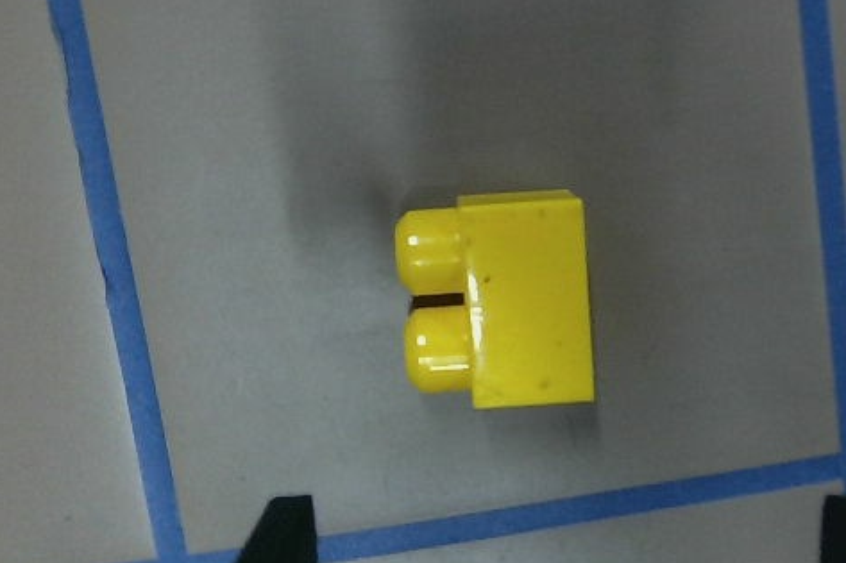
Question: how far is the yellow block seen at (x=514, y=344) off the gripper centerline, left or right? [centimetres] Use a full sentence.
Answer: The side offset from the fingertips to the yellow block seen at (x=514, y=344) works out to 1.2 cm left.

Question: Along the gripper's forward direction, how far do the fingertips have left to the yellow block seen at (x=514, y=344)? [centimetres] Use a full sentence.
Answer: Depth-wise, along the approach, the yellow block seen at (x=514, y=344) lies in front of the fingers by 9.0 cm.

